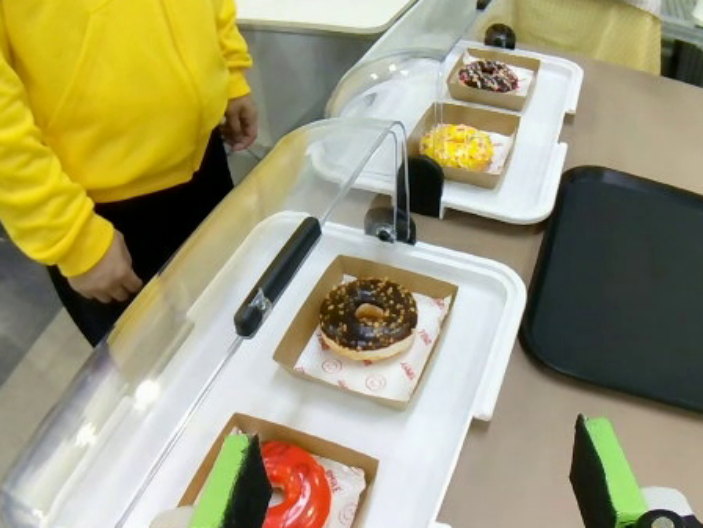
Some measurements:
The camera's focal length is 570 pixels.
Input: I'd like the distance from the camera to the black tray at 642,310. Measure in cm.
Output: 55.9cm.
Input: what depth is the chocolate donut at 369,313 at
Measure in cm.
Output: 53.1cm.
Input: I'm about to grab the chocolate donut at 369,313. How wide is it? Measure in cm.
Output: 8.9cm.
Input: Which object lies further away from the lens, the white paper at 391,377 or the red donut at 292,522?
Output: The white paper.
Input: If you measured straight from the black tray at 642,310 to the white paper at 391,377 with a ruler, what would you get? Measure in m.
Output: 0.280m.
